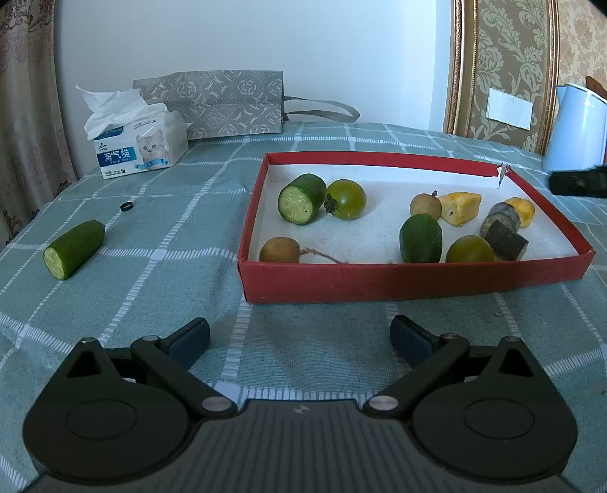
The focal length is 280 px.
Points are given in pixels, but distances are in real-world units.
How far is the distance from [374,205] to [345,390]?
0.604 feet

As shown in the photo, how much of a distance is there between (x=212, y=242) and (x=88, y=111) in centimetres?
94.4

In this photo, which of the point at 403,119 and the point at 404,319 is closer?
the point at 404,319

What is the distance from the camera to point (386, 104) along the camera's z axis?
0.691m

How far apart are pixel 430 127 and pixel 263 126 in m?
0.526

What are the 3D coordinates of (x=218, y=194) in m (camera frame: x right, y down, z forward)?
(-0.089, -0.063, 0.291)

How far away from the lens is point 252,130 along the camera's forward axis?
45.6 cm

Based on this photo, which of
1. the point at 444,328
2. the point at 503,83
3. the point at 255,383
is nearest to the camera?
the point at 255,383

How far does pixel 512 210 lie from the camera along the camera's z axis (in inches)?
7.96

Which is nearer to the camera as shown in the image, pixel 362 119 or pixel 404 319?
pixel 404 319

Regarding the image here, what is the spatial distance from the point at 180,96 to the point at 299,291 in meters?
0.449

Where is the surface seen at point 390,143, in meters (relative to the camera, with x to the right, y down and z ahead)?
(0.153, -0.187, 0.443)

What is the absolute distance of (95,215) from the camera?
267 mm

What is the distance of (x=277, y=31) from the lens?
0.581 m

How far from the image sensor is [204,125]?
44.4 cm

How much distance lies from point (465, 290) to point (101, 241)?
30.7cm

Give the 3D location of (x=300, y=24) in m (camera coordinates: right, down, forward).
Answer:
(-0.002, -0.603, 0.567)

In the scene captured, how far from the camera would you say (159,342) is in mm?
95

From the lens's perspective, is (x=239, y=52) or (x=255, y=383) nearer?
(x=255, y=383)

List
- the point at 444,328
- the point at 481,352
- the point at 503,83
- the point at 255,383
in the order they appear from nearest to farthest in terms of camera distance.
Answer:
the point at 481,352, the point at 255,383, the point at 444,328, the point at 503,83

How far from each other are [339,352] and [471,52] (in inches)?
30.81

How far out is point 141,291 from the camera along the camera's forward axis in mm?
180

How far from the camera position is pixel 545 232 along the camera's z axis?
23.1 cm
